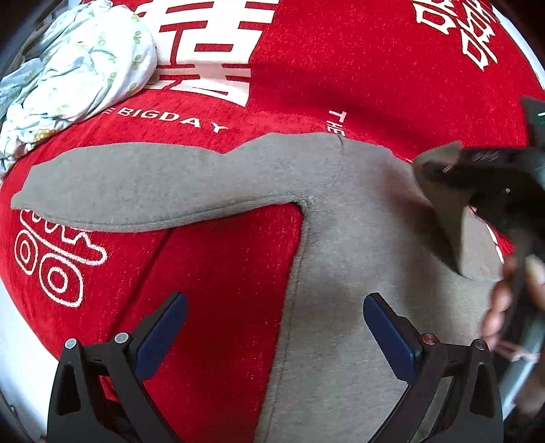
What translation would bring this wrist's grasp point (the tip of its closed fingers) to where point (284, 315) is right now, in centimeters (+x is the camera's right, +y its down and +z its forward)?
(0.7, 2.3, 0.8)

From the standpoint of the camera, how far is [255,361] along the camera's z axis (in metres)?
0.128

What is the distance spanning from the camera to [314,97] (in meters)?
0.322

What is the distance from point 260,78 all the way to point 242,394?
447 mm

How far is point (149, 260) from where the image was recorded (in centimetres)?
16.0

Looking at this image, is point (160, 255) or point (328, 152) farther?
point (328, 152)

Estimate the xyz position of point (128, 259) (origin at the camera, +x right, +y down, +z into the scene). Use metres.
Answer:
(-0.130, 0.024, 0.153)

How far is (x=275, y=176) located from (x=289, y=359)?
16.9cm

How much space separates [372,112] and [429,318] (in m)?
0.342

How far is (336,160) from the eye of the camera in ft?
0.807

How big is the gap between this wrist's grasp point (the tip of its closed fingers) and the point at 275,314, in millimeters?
29

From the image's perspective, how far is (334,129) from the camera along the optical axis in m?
0.336

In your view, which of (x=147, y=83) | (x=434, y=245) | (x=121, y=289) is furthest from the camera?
(x=147, y=83)

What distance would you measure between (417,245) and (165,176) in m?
0.287

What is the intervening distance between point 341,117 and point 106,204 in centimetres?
40.3

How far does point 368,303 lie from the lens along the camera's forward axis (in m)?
0.101

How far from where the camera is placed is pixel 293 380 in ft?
0.394

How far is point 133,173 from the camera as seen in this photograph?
18.6cm

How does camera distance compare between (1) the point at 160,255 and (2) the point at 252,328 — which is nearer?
(2) the point at 252,328

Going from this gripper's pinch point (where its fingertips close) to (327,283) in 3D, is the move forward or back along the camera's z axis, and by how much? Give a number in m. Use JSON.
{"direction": "forward", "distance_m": 0.024}

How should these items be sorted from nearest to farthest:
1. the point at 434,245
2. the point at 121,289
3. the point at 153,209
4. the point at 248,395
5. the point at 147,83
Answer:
the point at 248,395, the point at 121,289, the point at 153,209, the point at 434,245, the point at 147,83

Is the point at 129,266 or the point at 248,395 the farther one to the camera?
the point at 129,266

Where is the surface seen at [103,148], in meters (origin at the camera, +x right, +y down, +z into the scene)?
(-0.223, -0.109, 0.187)

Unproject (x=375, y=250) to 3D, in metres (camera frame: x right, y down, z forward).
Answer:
(0.094, 0.016, 0.179)

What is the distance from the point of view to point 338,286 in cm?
15.6

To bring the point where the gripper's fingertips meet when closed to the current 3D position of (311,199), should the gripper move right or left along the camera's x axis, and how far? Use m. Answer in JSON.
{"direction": "right", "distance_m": 0.031}

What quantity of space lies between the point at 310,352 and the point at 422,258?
0.528 ft
